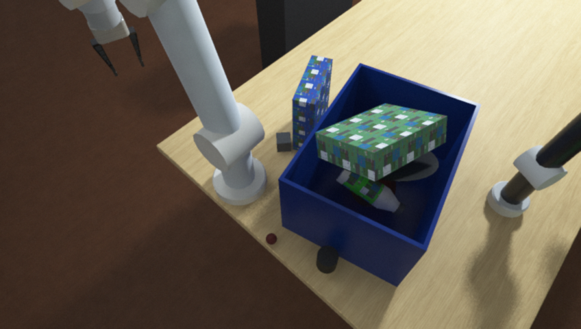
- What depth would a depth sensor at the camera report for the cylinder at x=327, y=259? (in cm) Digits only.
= 78.0
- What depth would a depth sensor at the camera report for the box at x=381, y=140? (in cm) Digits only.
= 66.0
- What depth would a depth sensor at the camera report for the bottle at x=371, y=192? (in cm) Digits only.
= 75.6
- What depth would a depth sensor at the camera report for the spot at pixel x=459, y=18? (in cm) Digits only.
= 136.7
